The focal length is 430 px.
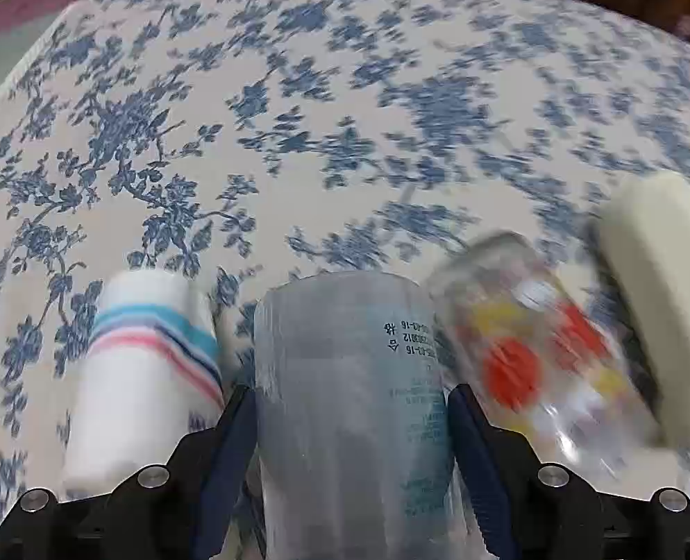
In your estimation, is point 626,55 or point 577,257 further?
point 626,55

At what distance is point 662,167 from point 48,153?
0.490 m

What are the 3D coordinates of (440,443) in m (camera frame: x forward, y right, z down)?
(0.102, 0.024, 0.042)

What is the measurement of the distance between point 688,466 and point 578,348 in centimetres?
13.9

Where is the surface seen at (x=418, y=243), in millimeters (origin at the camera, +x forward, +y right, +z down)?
(227, 40, -19)

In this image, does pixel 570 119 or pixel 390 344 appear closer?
pixel 390 344

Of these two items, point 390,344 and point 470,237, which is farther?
point 470,237

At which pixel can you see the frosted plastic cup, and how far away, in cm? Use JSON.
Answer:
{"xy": [356, 426], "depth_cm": 9.7}

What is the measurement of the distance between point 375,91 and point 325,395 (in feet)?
0.823

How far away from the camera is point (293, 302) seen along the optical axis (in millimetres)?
113

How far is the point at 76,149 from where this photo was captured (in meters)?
0.258

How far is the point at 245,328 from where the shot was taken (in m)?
0.202

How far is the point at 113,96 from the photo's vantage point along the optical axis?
0.938 ft

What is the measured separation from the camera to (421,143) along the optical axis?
0.264 m

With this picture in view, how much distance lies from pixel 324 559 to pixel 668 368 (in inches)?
6.82

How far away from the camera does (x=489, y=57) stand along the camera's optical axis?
0.323 m

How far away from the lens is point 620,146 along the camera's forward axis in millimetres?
281

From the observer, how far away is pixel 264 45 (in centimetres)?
31.7

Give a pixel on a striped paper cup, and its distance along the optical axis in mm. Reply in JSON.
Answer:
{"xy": [144, 370], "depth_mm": 133}
